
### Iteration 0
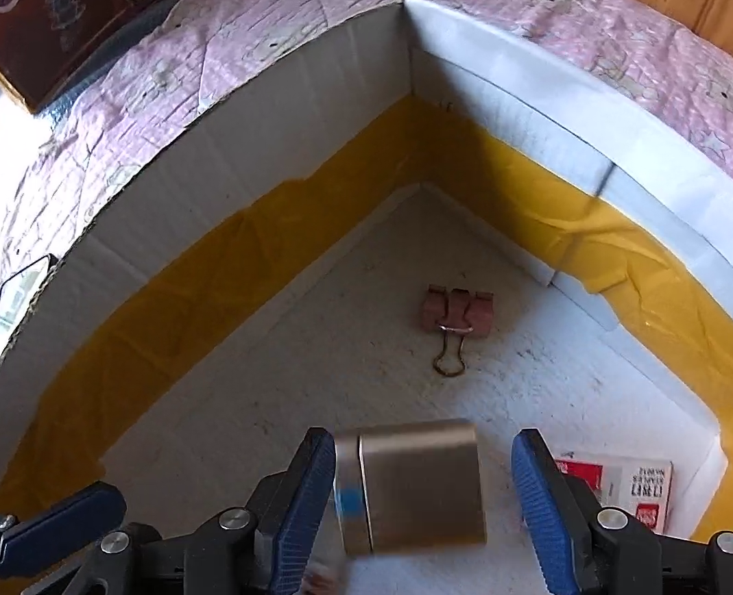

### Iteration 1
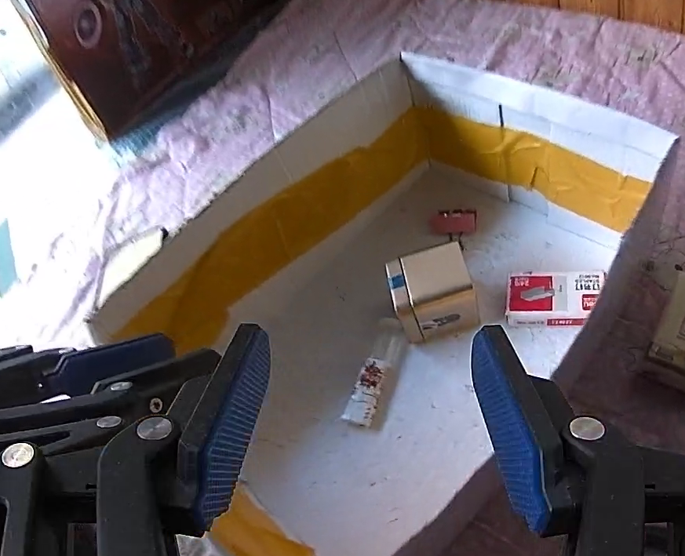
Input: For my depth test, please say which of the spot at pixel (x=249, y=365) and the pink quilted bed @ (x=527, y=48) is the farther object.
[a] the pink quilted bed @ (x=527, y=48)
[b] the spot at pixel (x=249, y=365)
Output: [a]
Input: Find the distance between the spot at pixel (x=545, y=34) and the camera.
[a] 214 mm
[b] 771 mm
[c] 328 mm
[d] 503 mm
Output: [d]

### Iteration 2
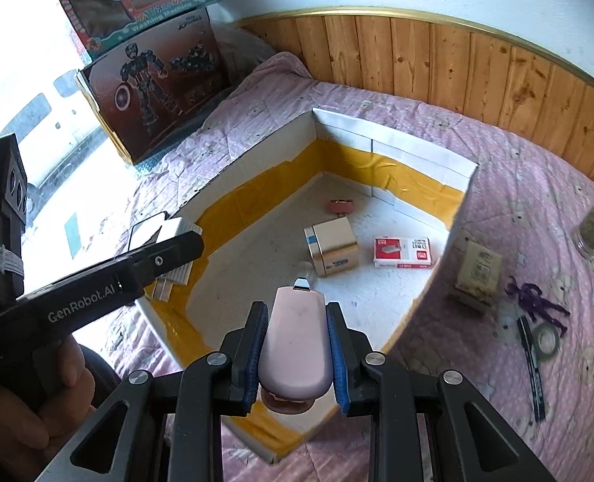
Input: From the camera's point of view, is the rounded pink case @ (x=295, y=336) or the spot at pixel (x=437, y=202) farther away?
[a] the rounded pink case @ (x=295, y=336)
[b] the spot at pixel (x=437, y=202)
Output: [b]
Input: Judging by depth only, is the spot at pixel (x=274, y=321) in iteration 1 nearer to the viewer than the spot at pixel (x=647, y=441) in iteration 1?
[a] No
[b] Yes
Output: [a]
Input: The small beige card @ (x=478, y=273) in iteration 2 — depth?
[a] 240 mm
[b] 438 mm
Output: [a]

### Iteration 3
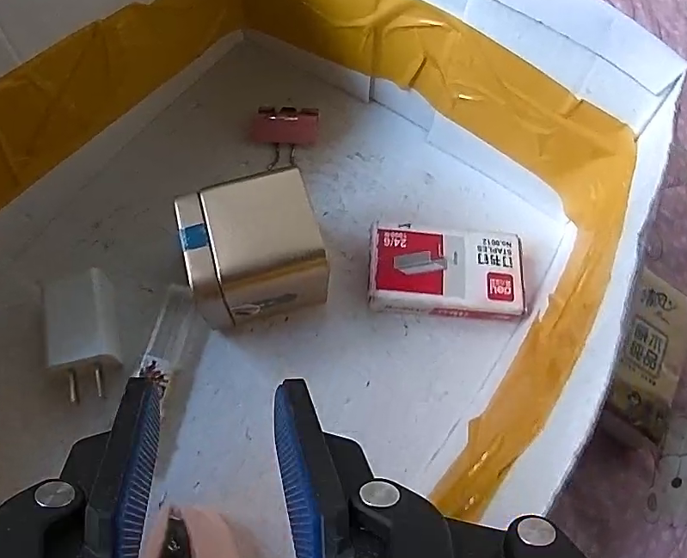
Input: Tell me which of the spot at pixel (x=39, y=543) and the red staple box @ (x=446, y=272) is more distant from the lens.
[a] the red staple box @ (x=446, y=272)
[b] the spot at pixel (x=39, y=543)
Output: [a]
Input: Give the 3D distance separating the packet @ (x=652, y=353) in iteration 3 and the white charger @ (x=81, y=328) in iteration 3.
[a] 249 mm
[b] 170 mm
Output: [a]
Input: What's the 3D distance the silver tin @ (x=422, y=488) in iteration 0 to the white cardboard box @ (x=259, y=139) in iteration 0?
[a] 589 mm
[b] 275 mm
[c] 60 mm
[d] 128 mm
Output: [d]
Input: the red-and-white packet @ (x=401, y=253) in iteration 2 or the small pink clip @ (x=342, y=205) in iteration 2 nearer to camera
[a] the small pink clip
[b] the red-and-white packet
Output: [b]
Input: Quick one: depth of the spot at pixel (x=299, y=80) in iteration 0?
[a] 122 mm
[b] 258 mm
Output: [a]
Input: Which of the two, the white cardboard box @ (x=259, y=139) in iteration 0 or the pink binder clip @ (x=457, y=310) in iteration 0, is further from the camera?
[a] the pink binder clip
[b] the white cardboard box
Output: [a]
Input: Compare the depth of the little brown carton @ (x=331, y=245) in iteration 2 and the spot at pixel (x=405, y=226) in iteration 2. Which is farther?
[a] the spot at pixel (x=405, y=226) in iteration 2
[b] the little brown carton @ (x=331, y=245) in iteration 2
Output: [a]
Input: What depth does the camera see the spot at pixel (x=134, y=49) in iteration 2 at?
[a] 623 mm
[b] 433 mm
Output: [b]
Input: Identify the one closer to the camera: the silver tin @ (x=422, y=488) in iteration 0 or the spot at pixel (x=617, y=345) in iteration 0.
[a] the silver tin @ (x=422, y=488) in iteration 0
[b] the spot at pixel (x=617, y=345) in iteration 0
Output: [a]
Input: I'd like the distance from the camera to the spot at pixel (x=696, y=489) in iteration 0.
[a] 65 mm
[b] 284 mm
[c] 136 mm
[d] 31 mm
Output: [c]
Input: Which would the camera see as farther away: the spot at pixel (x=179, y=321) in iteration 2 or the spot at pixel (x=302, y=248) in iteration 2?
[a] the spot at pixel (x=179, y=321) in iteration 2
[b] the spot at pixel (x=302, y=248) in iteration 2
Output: [b]
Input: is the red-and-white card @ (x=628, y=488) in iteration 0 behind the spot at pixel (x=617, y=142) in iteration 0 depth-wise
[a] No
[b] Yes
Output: [b]
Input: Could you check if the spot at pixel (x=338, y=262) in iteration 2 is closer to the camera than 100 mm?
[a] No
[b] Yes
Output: [a]
